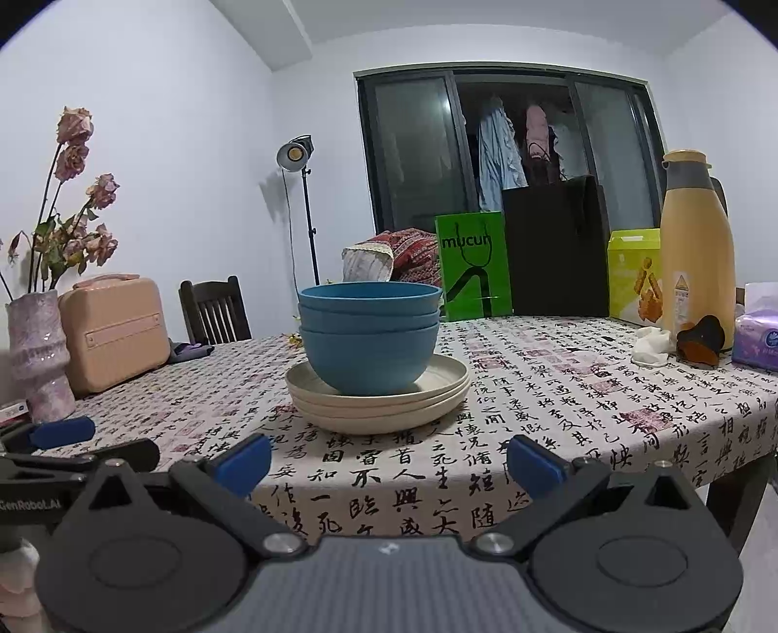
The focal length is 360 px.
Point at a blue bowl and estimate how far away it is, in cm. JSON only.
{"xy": [355, 363], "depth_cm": 35.4}
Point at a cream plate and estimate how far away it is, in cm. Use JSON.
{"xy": [447, 368], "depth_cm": 44.8}
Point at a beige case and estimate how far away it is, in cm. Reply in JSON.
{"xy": [112, 315], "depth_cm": 66.6}
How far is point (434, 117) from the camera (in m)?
2.203
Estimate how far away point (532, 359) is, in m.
0.523
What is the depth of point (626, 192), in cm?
219.5
